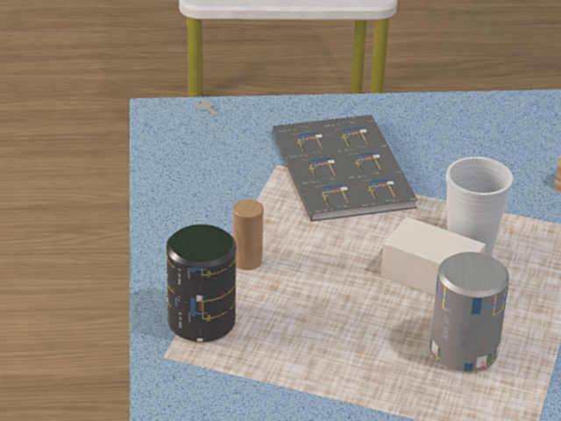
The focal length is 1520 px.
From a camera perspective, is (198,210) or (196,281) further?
(198,210)

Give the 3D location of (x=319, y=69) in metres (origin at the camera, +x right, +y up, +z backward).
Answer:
(0.096, 0.345, -3.734)

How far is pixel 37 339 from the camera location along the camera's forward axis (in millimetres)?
2903

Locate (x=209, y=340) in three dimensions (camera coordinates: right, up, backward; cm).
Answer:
(-7.7, -14.0, -163.4)

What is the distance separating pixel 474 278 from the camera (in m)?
1.564

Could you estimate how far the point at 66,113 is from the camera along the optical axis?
3546 mm

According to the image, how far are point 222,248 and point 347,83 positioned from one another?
6.992ft

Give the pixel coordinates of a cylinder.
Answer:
(248, 233)

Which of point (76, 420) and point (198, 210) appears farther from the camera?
point (76, 420)

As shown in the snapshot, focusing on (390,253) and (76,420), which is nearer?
(390,253)

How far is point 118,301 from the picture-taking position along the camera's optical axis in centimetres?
300.1

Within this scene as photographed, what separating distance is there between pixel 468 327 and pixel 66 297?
5.130 ft

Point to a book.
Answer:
(343, 167)

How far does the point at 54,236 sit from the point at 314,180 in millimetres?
1398

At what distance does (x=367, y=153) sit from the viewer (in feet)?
6.296

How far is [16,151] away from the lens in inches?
134.46

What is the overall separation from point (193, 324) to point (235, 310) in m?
0.054

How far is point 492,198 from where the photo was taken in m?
1.695

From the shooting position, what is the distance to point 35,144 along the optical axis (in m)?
3.440
